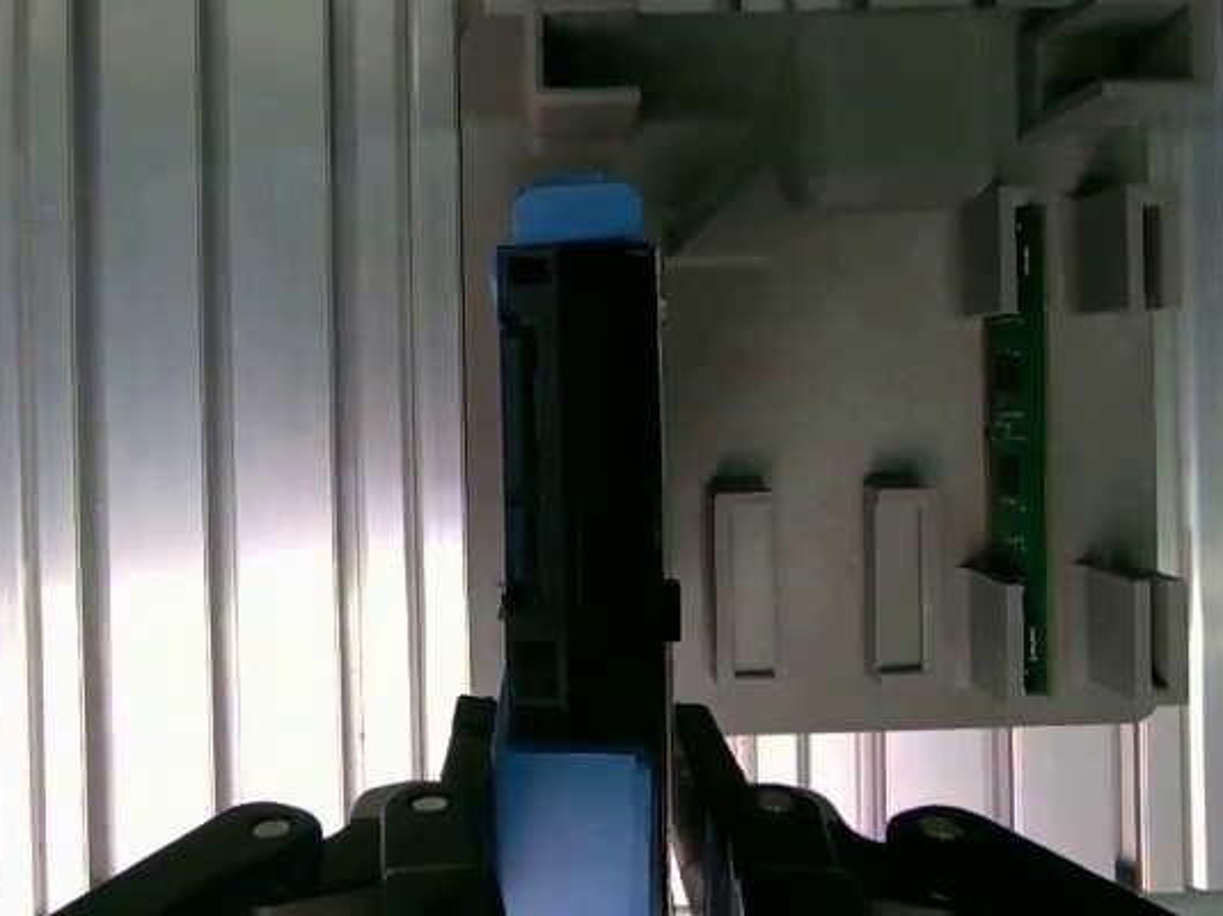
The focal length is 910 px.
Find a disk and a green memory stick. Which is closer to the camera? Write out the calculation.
Disk: at (580, 482), depth: about 11.9 cm
Green memory stick: at (1011, 436), depth: about 25.9 cm
Depths: 11.9 < 25.9
Closer: disk
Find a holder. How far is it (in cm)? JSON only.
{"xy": [832, 342], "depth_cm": 27.2}
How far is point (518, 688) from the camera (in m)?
0.120
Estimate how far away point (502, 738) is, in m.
0.121
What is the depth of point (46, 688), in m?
0.279
